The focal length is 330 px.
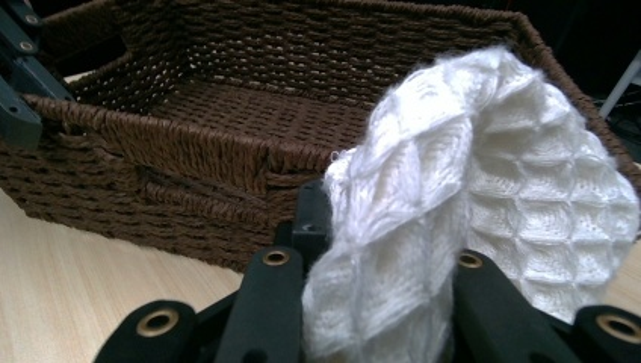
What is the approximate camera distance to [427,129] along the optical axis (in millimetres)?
64

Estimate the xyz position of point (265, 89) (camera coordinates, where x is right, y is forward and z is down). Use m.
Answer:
(-0.070, 0.422, -0.117)

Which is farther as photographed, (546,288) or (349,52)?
(349,52)

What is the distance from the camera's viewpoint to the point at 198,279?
22.7 cm

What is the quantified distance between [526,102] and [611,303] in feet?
0.74

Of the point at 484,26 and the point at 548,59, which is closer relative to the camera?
the point at 548,59

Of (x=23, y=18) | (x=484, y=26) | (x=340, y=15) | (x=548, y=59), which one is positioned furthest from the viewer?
(x=340, y=15)

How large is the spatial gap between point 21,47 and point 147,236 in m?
0.13

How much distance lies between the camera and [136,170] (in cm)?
18.2

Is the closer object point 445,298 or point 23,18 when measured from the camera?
point 445,298

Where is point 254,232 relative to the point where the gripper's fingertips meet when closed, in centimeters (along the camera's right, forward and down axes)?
(-4.7, 8.1, 2.3)

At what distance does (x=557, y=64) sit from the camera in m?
0.21

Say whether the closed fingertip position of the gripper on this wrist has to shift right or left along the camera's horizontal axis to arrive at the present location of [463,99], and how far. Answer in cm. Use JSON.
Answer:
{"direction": "right", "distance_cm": 2.1}

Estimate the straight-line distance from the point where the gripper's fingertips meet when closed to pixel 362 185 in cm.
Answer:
4.8

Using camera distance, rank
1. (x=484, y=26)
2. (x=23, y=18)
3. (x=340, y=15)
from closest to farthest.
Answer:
(x=23, y=18) → (x=484, y=26) → (x=340, y=15)

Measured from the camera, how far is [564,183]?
8.9cm

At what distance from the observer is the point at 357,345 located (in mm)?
60

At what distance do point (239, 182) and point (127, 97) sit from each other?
263mm

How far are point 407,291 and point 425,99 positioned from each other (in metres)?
0.04

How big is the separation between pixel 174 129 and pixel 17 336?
0.17 metres

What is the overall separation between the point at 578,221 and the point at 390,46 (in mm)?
299

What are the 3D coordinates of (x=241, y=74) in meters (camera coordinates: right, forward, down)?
(-0.102, 0.421, -0.137)

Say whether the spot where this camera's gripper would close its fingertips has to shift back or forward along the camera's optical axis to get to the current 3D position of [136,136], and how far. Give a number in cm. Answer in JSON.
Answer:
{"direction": "forward", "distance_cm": 4.4}

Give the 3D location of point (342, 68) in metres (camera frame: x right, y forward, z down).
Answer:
(0.026, 0.378, -0.129)

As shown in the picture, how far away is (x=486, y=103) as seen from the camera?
7.5 cm

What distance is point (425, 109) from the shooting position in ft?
0.22

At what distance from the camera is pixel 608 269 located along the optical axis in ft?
0.30
